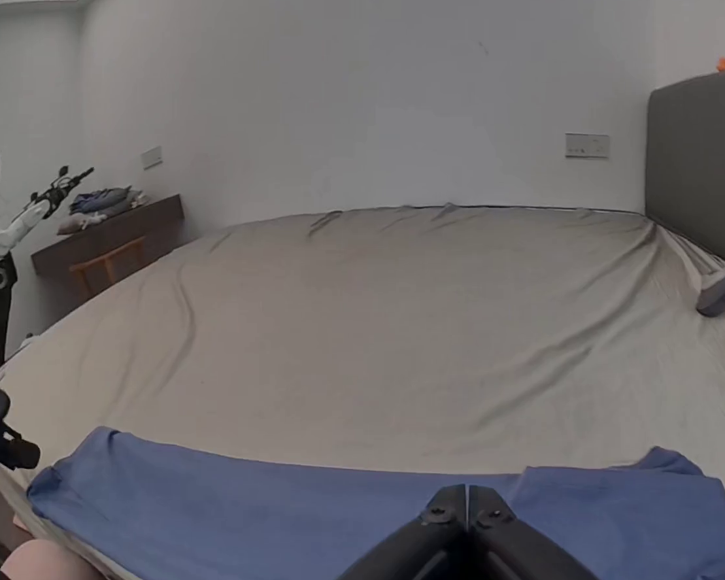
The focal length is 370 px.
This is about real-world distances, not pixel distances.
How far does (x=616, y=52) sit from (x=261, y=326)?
150.0 centimetres

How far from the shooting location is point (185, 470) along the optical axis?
13.57 inches

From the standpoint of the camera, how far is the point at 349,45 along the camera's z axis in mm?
1357

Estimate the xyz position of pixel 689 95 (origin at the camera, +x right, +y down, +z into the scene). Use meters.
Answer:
(0.864, -0.613, 0.678)

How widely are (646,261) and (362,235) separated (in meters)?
0.816

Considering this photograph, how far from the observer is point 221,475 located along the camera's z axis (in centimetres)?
33.2

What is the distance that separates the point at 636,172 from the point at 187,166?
83.12 inches

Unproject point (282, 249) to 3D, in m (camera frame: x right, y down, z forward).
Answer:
(-0.259, -0.129, 1.182)

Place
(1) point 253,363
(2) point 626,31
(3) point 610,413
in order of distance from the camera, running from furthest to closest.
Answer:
(2) point 626,31
(1) point 253,363
(3) point 610,413

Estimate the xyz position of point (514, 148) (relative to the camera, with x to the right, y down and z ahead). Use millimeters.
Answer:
(557, -568, 1296)

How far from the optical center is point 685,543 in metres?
0.136

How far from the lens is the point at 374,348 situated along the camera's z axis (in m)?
0.528

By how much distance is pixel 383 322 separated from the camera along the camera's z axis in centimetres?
60.1

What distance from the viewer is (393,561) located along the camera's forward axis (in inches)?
2.51

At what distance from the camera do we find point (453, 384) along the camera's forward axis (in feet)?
1.359

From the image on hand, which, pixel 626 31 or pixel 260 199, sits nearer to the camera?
pixel 626 31

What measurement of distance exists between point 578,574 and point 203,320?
0.798 meters

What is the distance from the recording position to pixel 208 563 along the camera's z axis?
0.770 feet

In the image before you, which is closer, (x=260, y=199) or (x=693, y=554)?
(x=693, y=554)

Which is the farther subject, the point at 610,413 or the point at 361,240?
the point at 361,240

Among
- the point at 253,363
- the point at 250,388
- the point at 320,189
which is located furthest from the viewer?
the point at 320,189

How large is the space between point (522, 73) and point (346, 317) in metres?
1.186

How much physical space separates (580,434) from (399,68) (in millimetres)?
1461
